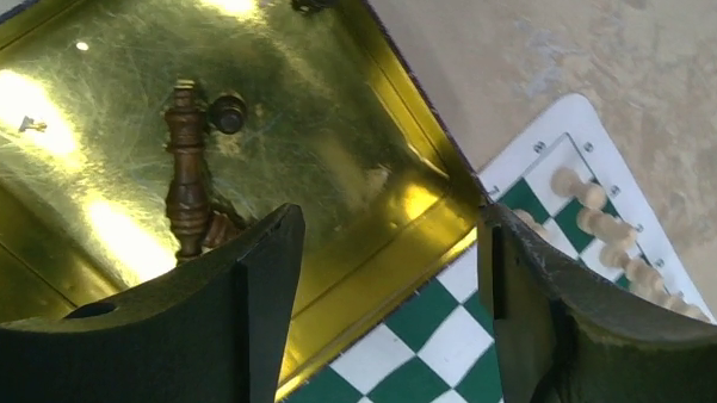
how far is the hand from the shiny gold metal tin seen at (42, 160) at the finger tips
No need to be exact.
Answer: I'd put it at 16 centimetres.
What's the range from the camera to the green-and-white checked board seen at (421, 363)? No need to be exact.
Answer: Somewhere near 29 centimetres.
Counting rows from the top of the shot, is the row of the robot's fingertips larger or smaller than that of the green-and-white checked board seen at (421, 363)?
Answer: The row number is smaller for the robot's fingertips.
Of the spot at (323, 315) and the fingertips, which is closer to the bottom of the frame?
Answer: The spot at (323, 315) is closer to the bottom edge than the fingertips.
